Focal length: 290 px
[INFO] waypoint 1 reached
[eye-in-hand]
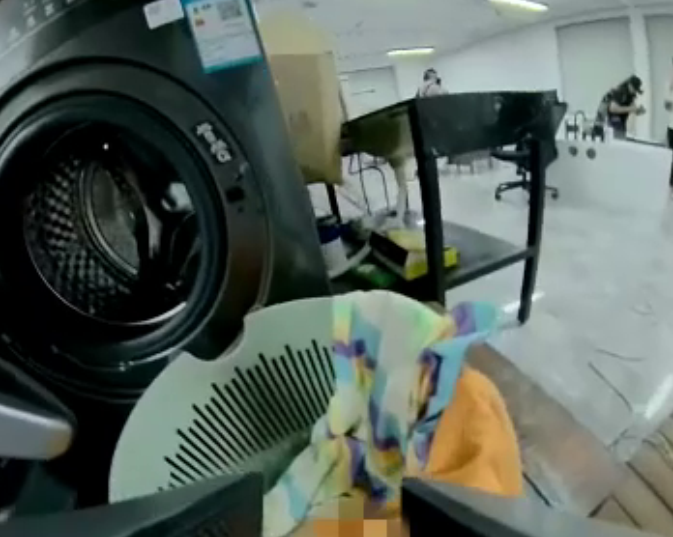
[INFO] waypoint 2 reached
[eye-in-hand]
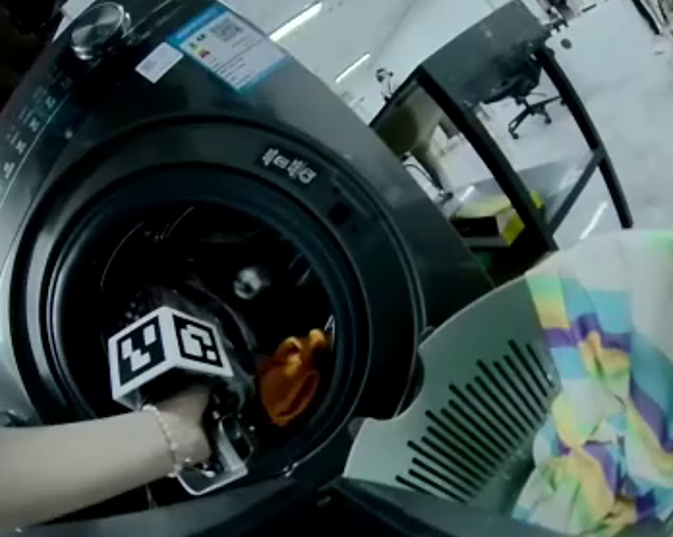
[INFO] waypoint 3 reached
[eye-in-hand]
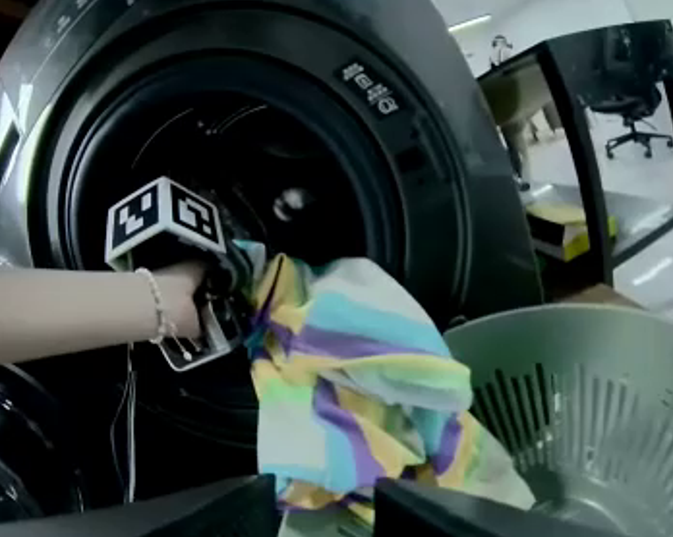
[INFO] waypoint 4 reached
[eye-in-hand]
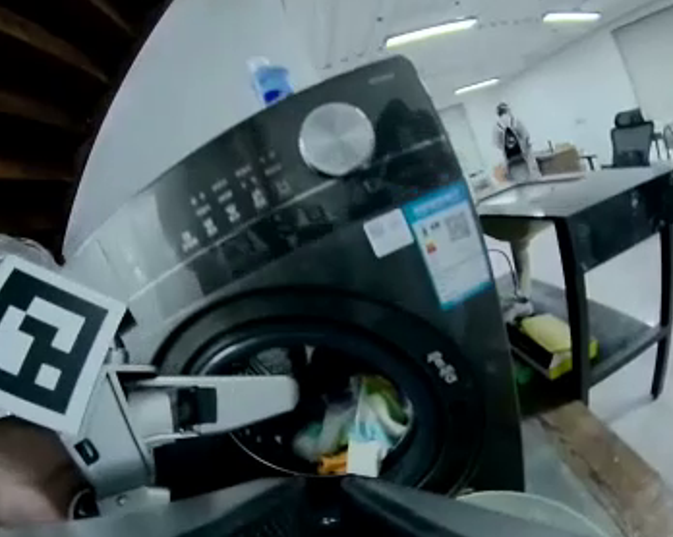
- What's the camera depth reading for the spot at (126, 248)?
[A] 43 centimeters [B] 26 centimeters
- [B]
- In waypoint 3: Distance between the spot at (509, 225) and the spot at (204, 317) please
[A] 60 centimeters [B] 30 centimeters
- [B]
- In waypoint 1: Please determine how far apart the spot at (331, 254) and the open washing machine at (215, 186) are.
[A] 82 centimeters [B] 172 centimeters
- [A]
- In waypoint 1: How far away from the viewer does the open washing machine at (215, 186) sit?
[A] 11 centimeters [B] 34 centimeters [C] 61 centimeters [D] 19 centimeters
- [B]
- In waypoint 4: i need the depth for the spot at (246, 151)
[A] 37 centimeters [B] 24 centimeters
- [B]
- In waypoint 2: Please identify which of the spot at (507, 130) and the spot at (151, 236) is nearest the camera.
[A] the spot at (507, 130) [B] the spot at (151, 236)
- [B]
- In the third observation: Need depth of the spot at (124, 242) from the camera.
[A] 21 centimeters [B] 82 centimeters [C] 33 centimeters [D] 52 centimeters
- [A]
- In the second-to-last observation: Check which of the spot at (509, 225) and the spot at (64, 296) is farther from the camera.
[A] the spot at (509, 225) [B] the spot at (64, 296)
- [A]
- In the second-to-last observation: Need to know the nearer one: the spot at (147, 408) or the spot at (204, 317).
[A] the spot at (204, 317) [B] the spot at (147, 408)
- [A]
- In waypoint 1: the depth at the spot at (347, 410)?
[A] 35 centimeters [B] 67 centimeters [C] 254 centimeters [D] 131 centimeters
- [A]
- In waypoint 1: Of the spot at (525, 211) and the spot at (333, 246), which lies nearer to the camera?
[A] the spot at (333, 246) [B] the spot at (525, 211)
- [A]
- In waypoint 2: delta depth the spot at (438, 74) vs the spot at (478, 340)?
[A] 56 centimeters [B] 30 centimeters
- [B]
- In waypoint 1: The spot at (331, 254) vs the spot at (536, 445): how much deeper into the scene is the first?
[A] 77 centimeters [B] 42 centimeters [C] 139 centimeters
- [A]
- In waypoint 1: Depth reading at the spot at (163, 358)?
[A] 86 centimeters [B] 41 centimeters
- [B]
